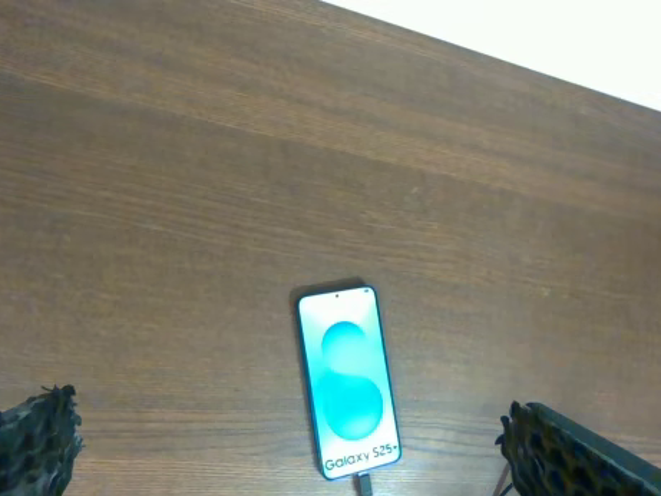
Horizontal alignment with the phone @ (x=352, y=406) requires moving which way, left or right?
Answer:
right
gripper pushed 4 inches where it points... still short of the phone @ (x=352, y=406)?
Answer:
yes
